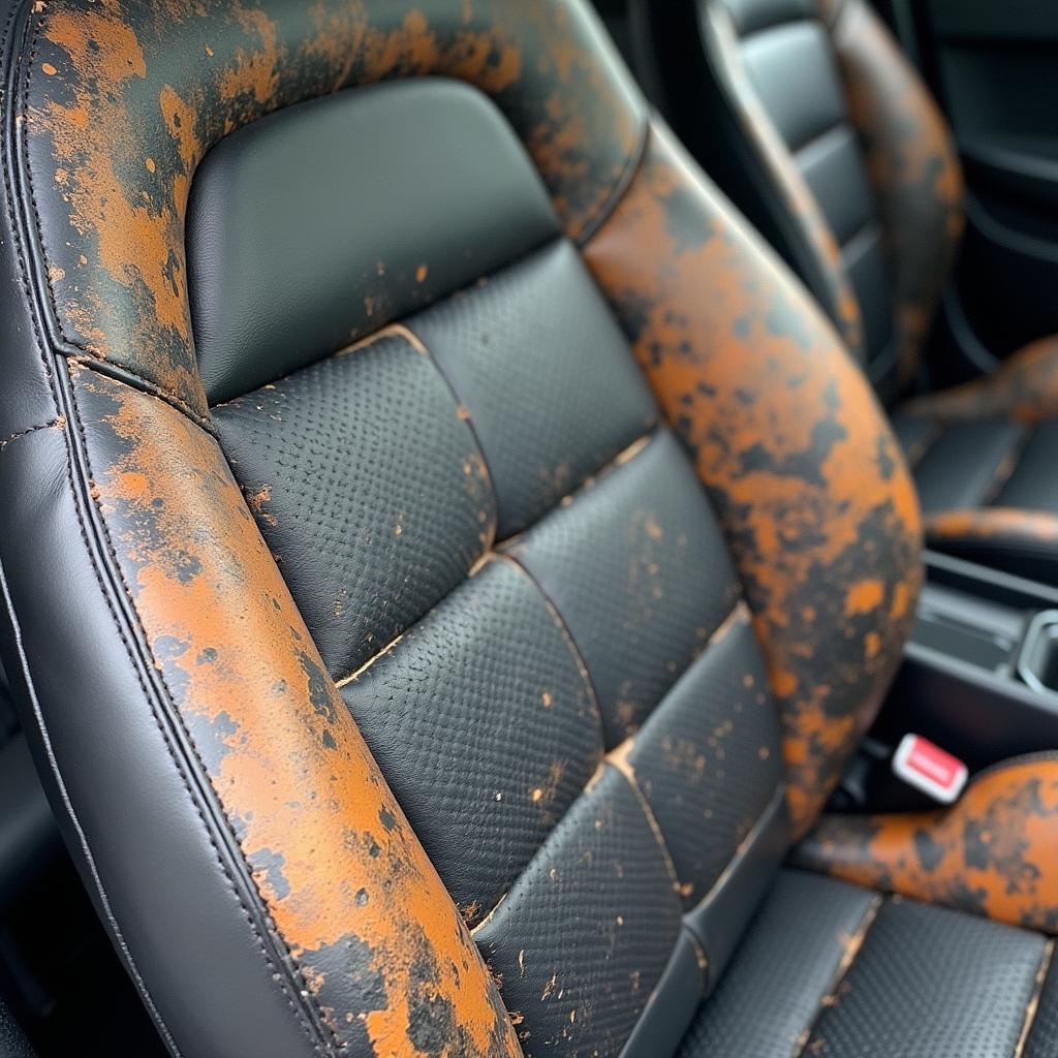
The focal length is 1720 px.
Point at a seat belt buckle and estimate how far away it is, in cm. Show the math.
Location: (929, 768)
Edge pixels: (897, 746), (962, 791)
Size in pixels = sqrt((962 - 897)^2 + (791 - 746)^2) = 79 px
True size: about 4.6 cm
Depth = focal length * true size / size in pixels = 1720 * 4.6 / 79 = 100.2 cm
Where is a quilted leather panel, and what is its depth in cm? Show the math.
Location: (481, 729)
Edge pixels: (475, 923), (488, 564)
Size in pixels = sqrt((488 - 475)^2 + (923 - 564)^2) = 359 px
True size: about 16.0 cm
Depth = focal length * true size / size in pixels = 1720 * 16.0 / 359 = 76.7 cm
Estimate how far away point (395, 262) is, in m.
0.794
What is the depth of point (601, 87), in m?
0.918
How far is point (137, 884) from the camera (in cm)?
63.8
